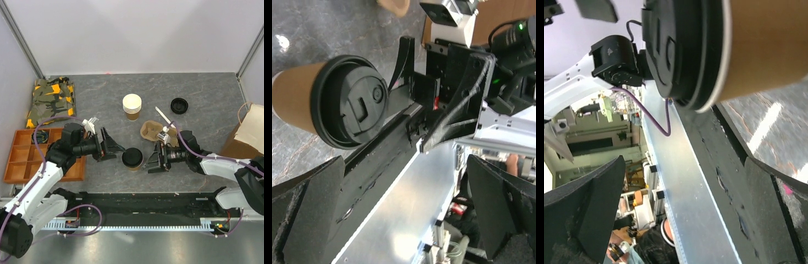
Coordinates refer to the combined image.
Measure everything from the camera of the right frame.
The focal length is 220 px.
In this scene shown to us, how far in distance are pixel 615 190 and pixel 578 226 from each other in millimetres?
43

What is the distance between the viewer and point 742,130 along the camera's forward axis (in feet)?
0.832

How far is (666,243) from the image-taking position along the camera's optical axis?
2.729 feet

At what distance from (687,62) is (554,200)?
0.081 meters

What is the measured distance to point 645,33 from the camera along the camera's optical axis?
0.153 meters

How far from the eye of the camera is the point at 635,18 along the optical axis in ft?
2.238

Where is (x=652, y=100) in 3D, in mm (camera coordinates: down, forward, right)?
(-106, 730, -80)

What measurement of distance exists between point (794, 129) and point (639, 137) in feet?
20.464

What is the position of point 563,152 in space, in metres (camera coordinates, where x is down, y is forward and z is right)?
(0.084, 0.918, -0.468)

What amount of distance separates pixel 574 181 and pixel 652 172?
0.720 meters

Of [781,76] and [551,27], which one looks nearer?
[781,76]

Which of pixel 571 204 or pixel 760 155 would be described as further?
pixel 760 155

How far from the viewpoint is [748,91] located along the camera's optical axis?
0.133 meters

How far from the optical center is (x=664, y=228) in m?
0.825

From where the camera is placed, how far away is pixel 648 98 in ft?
2.598

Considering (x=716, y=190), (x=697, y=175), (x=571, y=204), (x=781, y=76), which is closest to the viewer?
(x=571, y=204)

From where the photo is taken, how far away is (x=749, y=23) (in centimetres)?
10.1
